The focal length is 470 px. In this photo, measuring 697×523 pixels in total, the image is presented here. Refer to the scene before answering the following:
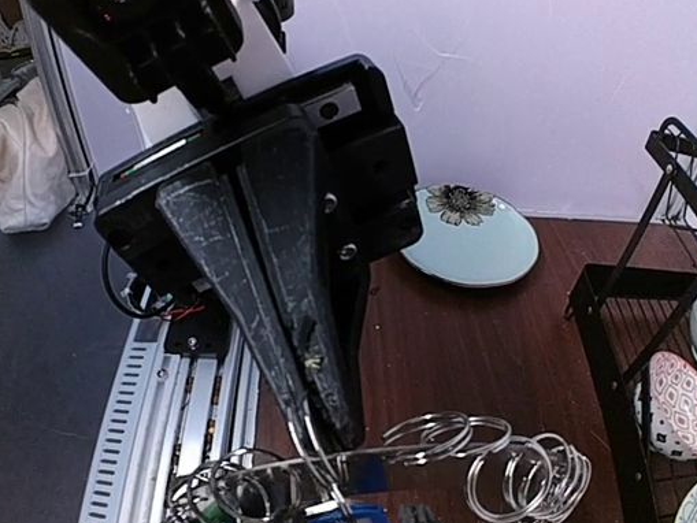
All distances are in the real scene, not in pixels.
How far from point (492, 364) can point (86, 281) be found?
49.6cm

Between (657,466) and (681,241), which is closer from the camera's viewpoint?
(657,466)

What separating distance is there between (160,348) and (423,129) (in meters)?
0.445

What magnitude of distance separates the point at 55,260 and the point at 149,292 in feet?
0.564

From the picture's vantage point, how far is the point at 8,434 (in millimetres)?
371

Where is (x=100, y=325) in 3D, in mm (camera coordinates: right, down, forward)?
(-286, 72, 481)

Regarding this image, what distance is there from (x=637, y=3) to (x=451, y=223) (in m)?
0.419

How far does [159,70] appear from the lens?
96mm

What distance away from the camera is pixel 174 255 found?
0.144 metres

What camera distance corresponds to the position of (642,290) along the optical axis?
499 millimetres

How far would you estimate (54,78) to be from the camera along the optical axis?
1.708 feet

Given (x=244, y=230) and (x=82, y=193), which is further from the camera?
(x=82, y=193)

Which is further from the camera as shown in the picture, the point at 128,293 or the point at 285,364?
the point at 128,293

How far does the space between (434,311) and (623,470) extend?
0.268 meters

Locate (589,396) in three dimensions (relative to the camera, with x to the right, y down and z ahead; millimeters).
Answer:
(256, 142, 435)

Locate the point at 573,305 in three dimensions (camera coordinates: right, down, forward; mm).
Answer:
(263, 51, 500)

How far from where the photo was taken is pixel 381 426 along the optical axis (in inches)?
16.34

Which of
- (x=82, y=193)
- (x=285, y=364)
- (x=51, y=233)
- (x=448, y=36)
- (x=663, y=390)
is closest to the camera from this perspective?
(x=285, y=364)

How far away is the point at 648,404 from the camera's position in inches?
13.04

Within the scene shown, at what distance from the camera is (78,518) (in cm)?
32.4

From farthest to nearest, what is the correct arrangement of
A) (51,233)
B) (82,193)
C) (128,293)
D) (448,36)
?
(82,193) > (51,233) > (448,36) > (128,293)

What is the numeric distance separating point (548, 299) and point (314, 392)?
0.504 m

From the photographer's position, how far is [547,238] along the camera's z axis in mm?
614
